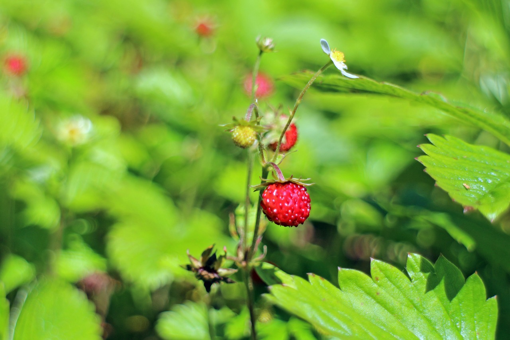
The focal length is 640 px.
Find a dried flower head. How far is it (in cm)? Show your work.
Position in the image: (210, 268)
Opposite edges: (187, 256), (234, 281)
Apparent size = √((234 − 187)² + (281 − 256)²) = 53 px
True size ≈ 1.3 cm
Distance = focal length × true size / apparent size = 640 × 1.3 / 53 = 15.7 cm
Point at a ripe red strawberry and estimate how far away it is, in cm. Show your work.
Position in the image: (286, 203)
Opposite edges: (262, 195), (309, 212)
Apparent size = √((309 − 262)² + (212 − 195)²) = 50 px
True size ≈ 1.2 cm
Distance = focal length × true size / apparent size = 640 × 1.2 / 50 = 15.4 cm
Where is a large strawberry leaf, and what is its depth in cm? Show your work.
Position in the image: (392, 303)
Opposite edges: (267, 296), (496, 307)
Apparent size = √((496 − 267)² + (307 − 296)²) = 229 px
True size ≈ 5.4 cm
Distance = focal length × true size / apparent size = 640 × 5.4 / 229 = 15.1 cm
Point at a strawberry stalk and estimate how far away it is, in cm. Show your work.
Position in the image: (298, 104)
Opposite edges: (271, 160), (329, 60)
Apparent size = √((329 − 271)² + (160 − 60)²) = 116 px
True size ≈ 2.6 cm
Distance = focal length × true size / apparent size = 640 × 2.6 / 116 = 14.3 cm
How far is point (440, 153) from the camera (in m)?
0.157
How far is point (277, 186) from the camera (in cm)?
14.8
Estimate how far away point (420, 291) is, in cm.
15.0
